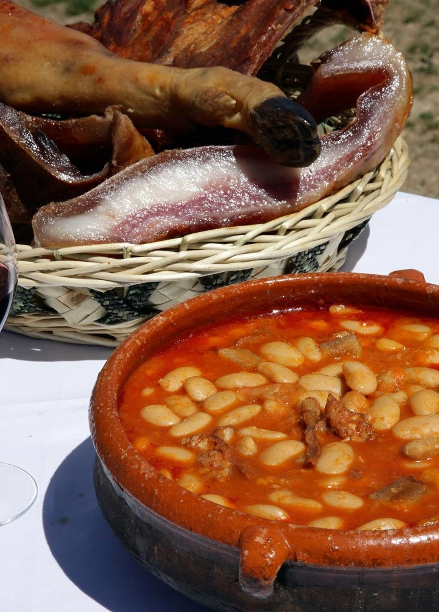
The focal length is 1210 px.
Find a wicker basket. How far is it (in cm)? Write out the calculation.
Position in the image: (188, 262)
Edges: (8, 320), (402, 183)
Size in pixels = sqrt((402 - 8)**2 + (320 - 183)**2) = 417 px
Physical size ~ 30.2 cm
Distance = focal length * physical size / size in pixels = 1210 * 30.2 / 417 = 87.6 cm
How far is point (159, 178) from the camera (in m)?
0.89
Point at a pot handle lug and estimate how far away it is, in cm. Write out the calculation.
Position in the image: (261, 559)
Edges: (255, 596), (266, 527)
Size in pixels = sqrt((266 - 255)**2 + (596 - 527)**2) = 70 px
Physical size ~ 3.4 cm
Distance = focal length * physical size / size in pixels = 1210 * 3.4 / 70 = 58.8 cm
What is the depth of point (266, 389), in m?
0.72
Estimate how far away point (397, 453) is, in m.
0.67
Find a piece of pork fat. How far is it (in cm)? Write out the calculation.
Position in the image: (247, 171)
Edges: (39, 244), (409, 91)
Size in pixels = sqrt((409 - 39)**2 + (244 - 91)**2) = 400 px
Physical size ~ 29.9 cm
Distance = focal length * physical size / size in pixels = 1210 * 29.9 / 400 = 90.4 cm
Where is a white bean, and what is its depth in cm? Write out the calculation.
Position in the image: (295, 500)
Edges: (269, 494), (322, 508)
Size in pixels = sqrt((322 - 269)**2 + (508 - 494)**2) = 55 px
Physical size ~ 2.9 cm
Distance = focal length * physical size / size in pixels = 1210 * 2.9 / 55 = 63.8 cm
